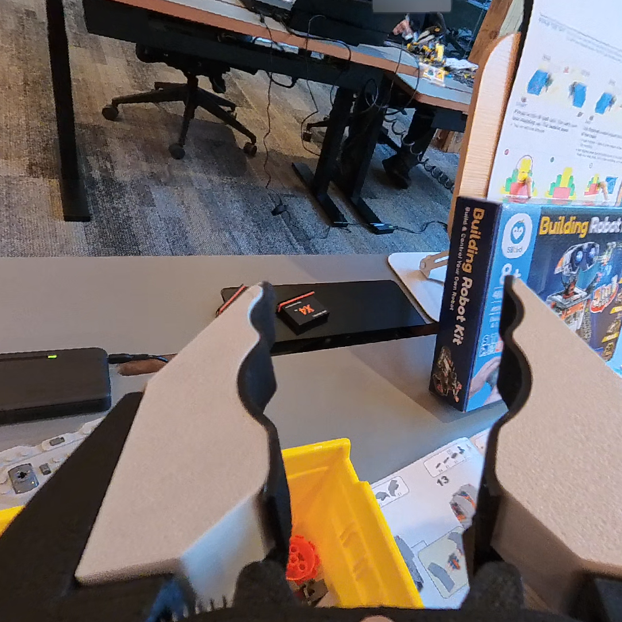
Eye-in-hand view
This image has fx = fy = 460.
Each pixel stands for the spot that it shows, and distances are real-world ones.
Based on this photo, what's the distance between point (468, 309) and point (560, 136)? About 260 mm apart.
Can you tell me which is farther away, point (468, 309) or point (77, 236)? That's point (77, 236).
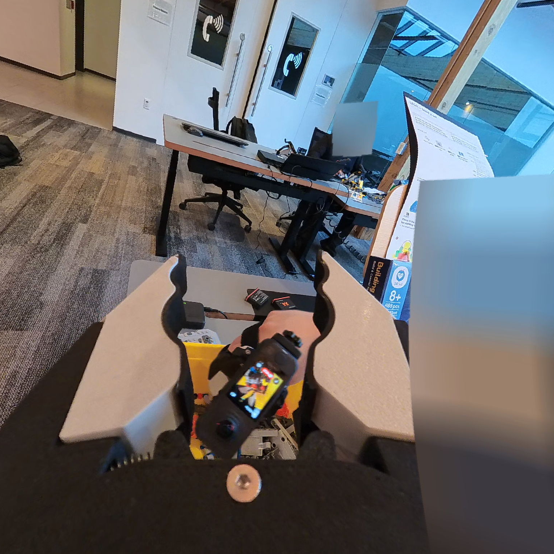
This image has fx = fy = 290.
Based on this photo, what's the distance between point (73, 266) and point (22, 424)? About 1833 mm apart.
Can you tell me which is farther away, point (392, 149) or point (354, 427)? That's point (392, 149).
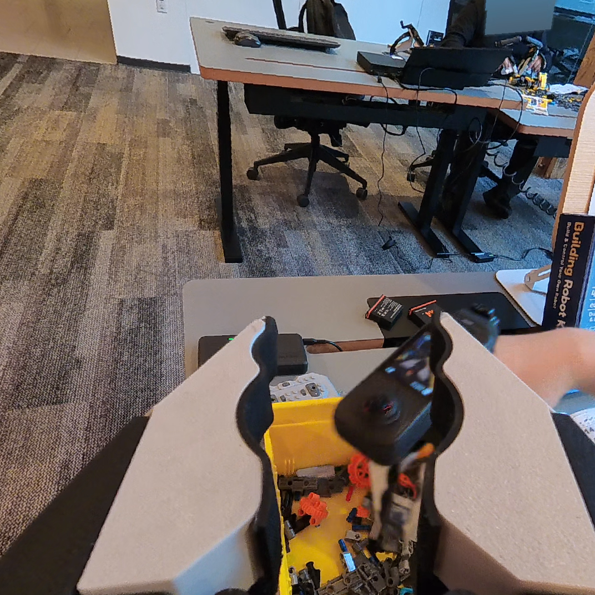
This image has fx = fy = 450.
Based on this photo, what's the distance between point (461, 44) and point (242, 470)? About 2894 mm apart.
Can you tell me which is farther away, point (9, 372) or point (213, 174)? That's point (213, 174).
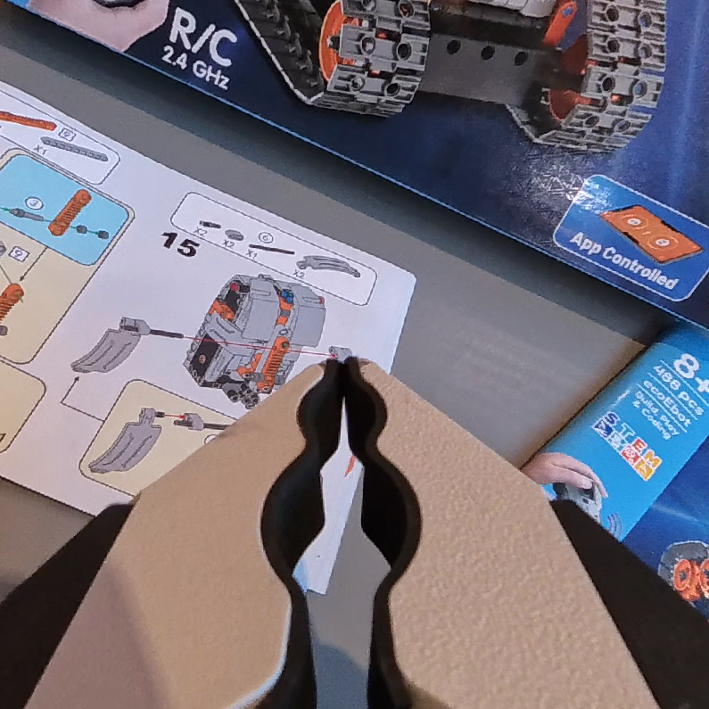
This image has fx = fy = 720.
Based on this photo, what's the distance between point (708, 121) and point (637, 152)? About 21 mm apart.
Can you tell me which is farther away, point (261, 484) or point (95, 208)? That's point (95, 208).
